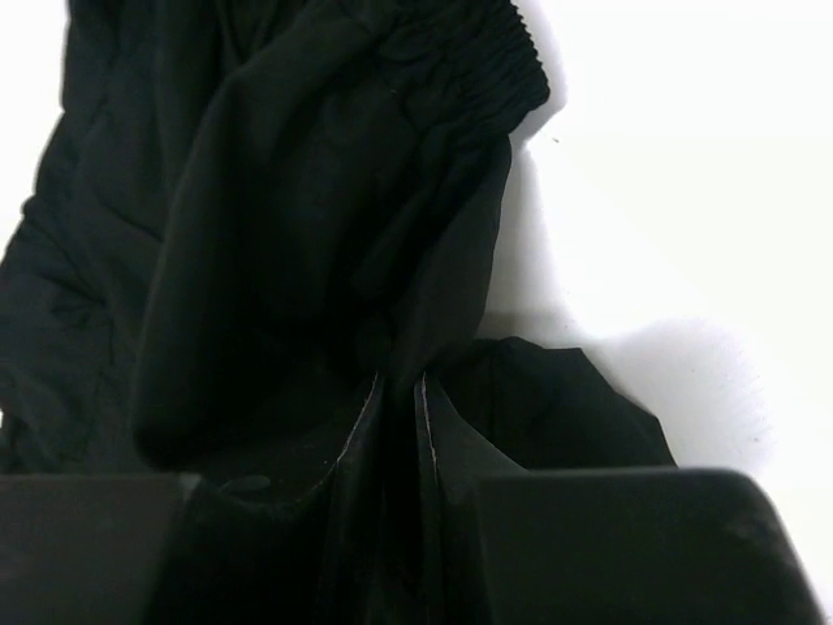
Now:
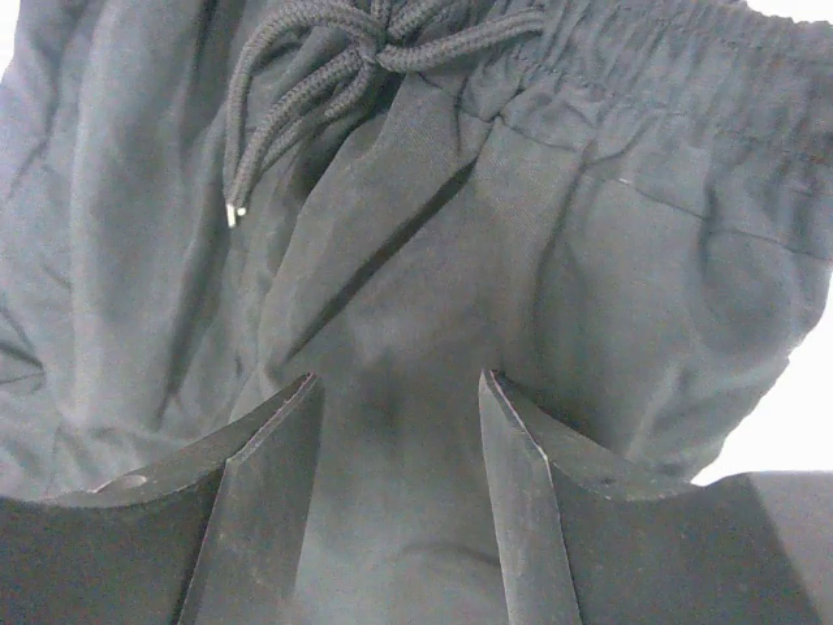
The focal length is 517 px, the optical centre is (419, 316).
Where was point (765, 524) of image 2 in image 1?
on the gripper
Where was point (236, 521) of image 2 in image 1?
on the gripper
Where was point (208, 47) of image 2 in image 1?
out of view
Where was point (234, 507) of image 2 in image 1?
on the gripper
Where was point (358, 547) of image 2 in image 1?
hidden
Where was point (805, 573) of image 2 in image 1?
on the gripper
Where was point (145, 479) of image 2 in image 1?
on the gripper
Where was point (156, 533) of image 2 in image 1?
on the gripper
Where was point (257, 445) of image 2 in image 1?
on the gripper
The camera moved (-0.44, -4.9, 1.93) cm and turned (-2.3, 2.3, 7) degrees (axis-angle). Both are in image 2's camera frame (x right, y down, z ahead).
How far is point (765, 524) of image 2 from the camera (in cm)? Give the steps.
Match in image 1: it moves with the camera, so can't triangulate
Depth ≈ 3.2 cm
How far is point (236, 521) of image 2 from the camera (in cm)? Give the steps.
Match in image 1: it moves with the camera, so can't triangulate
Depth ≈ 7.7 cm
